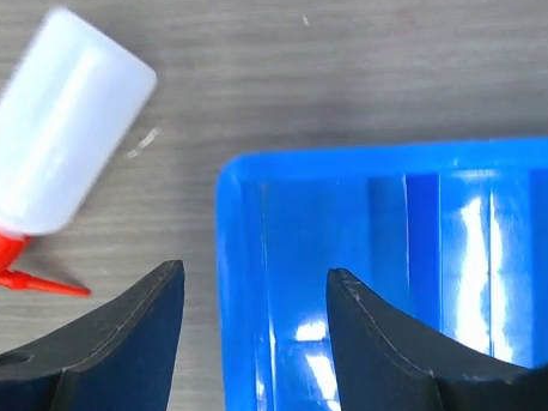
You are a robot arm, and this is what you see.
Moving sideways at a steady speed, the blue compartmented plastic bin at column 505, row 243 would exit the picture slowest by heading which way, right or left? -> left
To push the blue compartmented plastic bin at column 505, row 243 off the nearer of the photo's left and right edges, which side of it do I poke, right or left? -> left
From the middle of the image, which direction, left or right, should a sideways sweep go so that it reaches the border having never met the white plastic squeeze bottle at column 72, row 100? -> right
